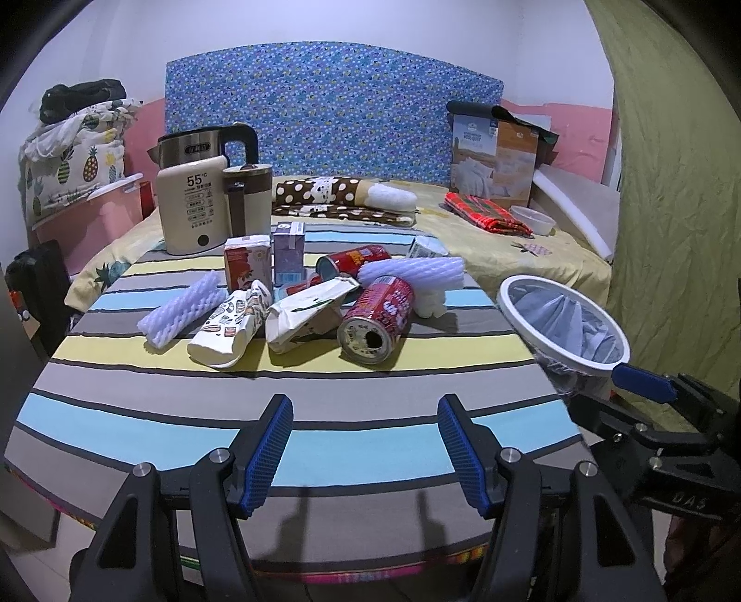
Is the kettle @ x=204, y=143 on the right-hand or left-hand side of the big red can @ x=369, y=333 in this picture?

left

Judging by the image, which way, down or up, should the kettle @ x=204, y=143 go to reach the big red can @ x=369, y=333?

down

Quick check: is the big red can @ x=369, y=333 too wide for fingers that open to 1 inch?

yep

